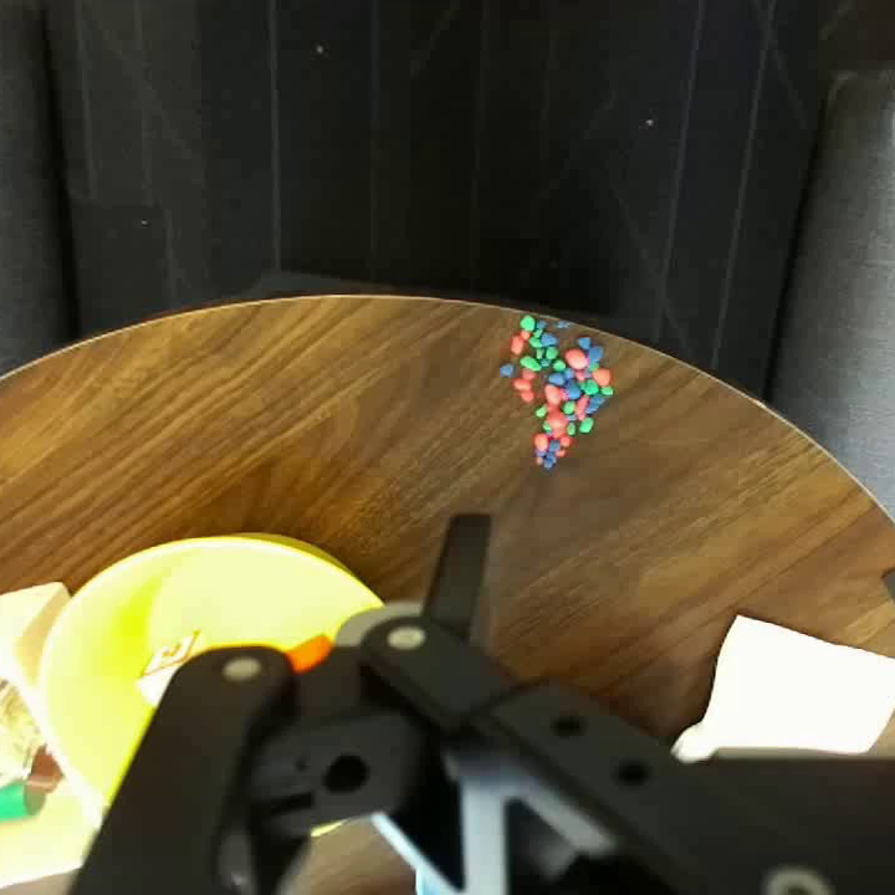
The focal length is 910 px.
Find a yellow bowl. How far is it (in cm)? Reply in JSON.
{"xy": [252, 588], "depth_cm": 48.1}
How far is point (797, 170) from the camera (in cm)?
144.4
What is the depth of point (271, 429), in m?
0.457
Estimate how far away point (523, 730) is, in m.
0.090
